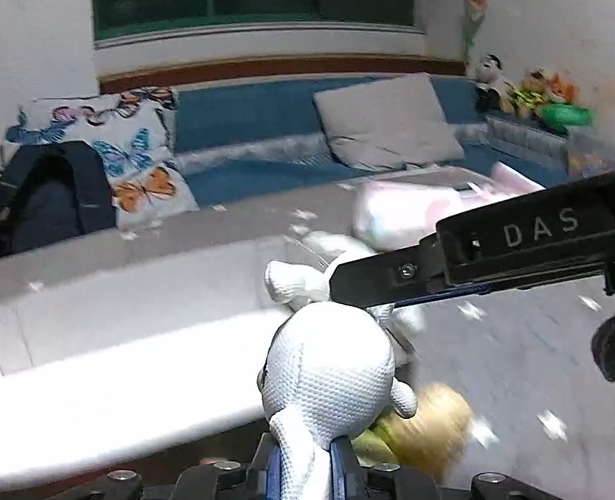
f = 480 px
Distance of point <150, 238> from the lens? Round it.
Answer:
The estimated depth of point <150, 238> from the camera is 59 cm.
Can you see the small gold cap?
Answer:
no
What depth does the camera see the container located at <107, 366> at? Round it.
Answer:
The camera is separated from the container located at <107, 366> by 35 cm.
